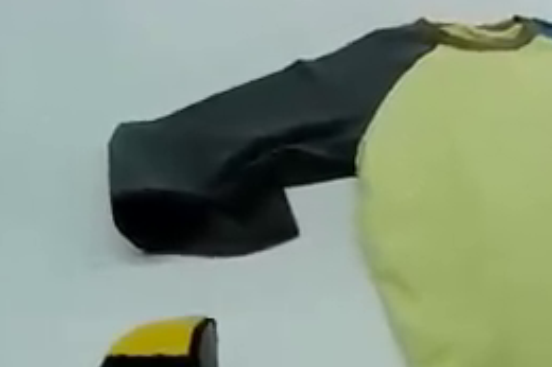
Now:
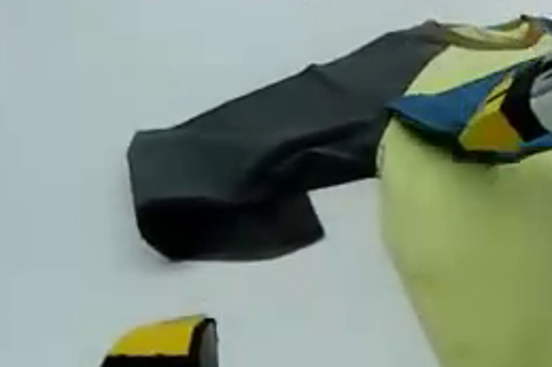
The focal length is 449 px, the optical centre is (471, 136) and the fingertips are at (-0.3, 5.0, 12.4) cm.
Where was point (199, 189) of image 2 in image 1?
[176, 183]
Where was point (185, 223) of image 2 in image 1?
[160, 217]
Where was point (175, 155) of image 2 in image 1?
[155, 148]
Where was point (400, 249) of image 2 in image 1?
[375, 250]
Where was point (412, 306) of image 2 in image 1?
[384, 309]
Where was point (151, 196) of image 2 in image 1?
[127, 188]
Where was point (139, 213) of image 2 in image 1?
[115, 205]
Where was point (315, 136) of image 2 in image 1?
[296, 133]
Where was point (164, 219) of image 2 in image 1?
[139, 212]
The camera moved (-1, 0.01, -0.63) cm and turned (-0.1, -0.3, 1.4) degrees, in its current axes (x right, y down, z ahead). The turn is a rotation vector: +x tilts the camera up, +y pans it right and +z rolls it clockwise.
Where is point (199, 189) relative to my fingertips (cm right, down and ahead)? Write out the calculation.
Match in image 1: (176, 183)
Lens distortion: too large to triangulate
Depth by eye ≈ 21.4 cm
Right of the camera ≈ -15.0 cm
Down from the camera ≈ 2.9 cm
From the fingertips = (right, down, depth) − fingertips = (-15.0, 2.9, 21.4) − (-0.3, 5.0, 12.4) = (-14.7, -2.1, 9.0) cm
Between the fingers? no
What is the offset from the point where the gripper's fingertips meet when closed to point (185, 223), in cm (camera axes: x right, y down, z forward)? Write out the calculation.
Match in image 1: (160, 217)
Lens distortion: too large to triangulate
Depth by eye ≈ 20.6 cm
Right of the camera ≈ -15.7 cm
Down from the camera ≈ 4.8 cm
From the fingertips = (right, down, depth) − fingertips = (-15.7, 4.8, 20.6) − (-0.3, 5.0, 12.4) = (-15.4, -0.2, 8.2) cm
Between the fingers? no
